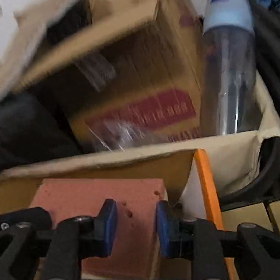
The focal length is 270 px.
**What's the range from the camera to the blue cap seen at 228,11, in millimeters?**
It's roughly 306 mm from the lens.

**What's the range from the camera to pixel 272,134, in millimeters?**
It's roughly 249 mm from the lens.

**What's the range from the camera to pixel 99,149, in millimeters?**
It's roughly 342 mm from the lens.

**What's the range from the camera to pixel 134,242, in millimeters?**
It's roughly 136 mm from the lens.

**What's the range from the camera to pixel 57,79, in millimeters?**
It's roughly 368 mm from the lens.

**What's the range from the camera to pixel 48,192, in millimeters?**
It's roughly 193 mm from the lens.

